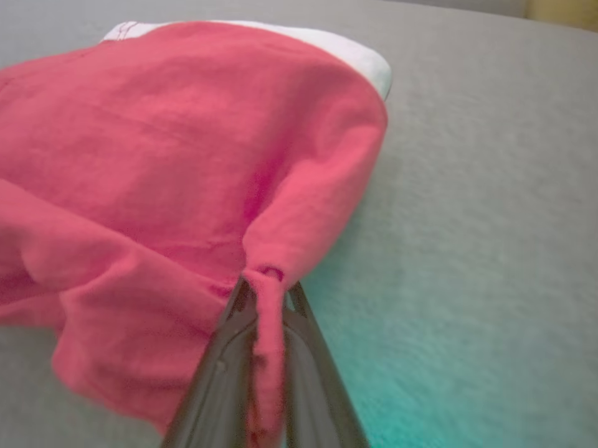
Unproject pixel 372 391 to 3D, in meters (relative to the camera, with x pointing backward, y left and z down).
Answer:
(-0.102, -0.025, 0.056)

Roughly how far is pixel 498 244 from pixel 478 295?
0.025 meters

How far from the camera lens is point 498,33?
0.796 feet

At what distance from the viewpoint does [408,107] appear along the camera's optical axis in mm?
180

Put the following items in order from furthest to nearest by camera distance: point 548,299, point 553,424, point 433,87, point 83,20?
point 83,20 > point 433,87 > point 548,299 > point 553,424

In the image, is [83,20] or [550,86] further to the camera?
[83,20]

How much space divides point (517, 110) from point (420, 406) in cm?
16.5

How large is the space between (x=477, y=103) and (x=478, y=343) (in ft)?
0.441

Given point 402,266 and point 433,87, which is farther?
point 433,87

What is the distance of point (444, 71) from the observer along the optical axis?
0.669 feet

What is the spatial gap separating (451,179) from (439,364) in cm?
8.4

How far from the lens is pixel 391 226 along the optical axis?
13.5 cm

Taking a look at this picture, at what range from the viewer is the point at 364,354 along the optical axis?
0.353 feet

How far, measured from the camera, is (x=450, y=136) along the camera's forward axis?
16.6cm

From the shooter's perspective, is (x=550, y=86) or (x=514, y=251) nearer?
(x=514, y=251)

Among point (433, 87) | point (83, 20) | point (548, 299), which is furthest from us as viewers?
point (83, 20)

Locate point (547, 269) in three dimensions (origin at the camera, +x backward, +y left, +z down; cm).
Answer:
(-12.6, -9.6, 1.8)

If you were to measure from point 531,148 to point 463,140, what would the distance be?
1.26 inches

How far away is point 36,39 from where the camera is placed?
10.08 inches

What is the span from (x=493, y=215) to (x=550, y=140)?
64mm

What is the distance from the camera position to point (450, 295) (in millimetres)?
119

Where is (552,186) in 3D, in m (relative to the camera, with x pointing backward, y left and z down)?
(-0.149, -0.114, -0.017)

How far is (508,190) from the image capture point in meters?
0.147
